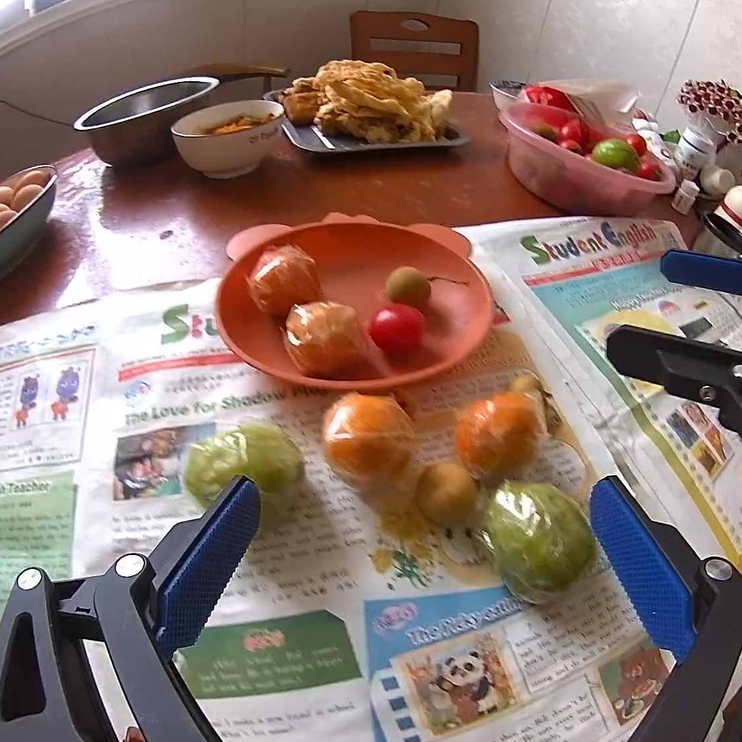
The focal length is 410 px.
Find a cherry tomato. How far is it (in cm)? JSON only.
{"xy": [395, 329], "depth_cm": 21.2}
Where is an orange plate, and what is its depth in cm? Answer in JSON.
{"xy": [355, 257], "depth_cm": 26.4}
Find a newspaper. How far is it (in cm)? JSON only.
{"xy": [365, 665], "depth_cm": 13.1}
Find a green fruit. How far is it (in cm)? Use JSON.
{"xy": [613, 152], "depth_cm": 33.3}
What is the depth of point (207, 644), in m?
0.123
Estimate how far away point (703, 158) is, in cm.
46.1
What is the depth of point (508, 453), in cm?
16.8
